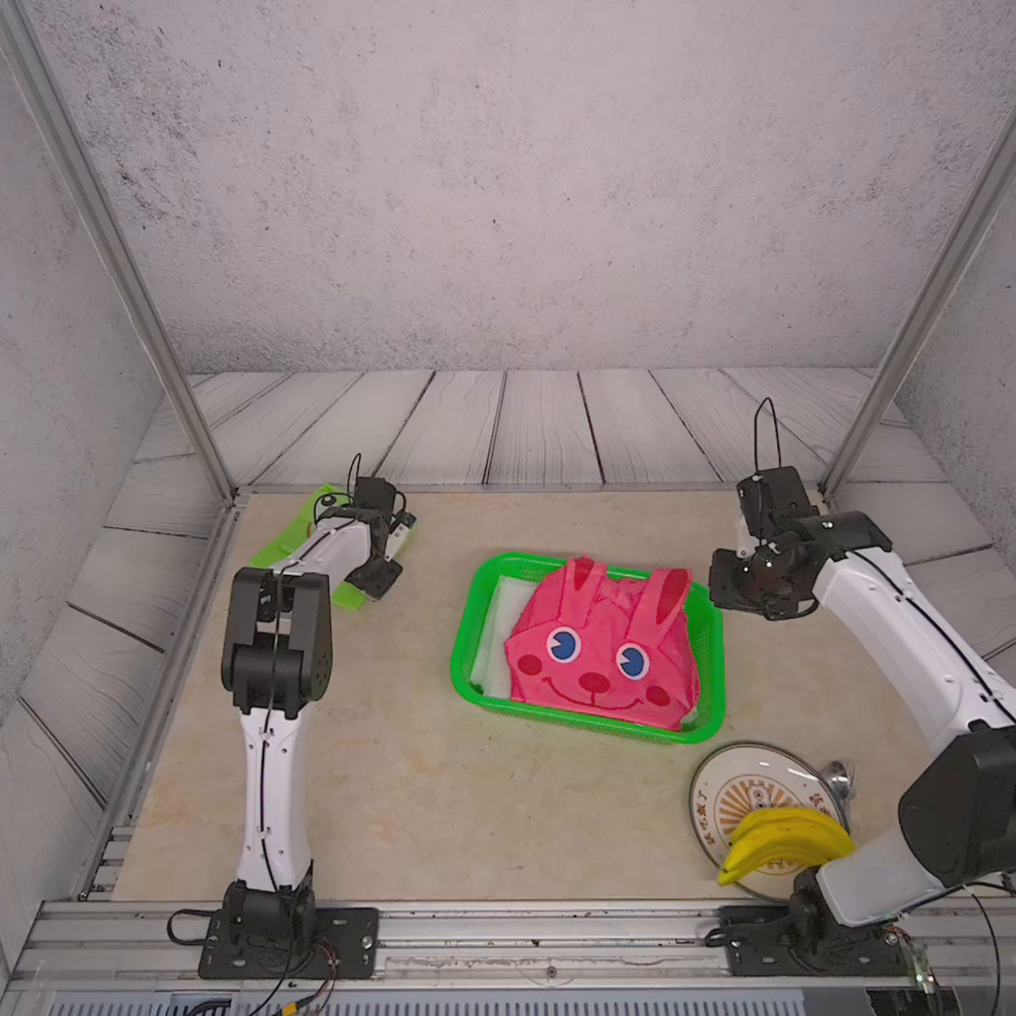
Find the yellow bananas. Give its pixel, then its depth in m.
(769, 838), 0.750 m
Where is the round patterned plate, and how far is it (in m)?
(737, 780), 0.863 m
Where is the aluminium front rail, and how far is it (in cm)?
(423, 947), 75.8 cm
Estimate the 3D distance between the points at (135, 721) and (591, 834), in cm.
69.6
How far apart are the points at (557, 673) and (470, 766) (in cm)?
17.8
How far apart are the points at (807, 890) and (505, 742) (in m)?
0.400
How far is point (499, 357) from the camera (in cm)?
106.0
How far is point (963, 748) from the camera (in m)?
0.429
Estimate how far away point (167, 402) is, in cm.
107.6
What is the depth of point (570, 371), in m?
1.085
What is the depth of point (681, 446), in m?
1.207
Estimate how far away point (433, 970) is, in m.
0.736
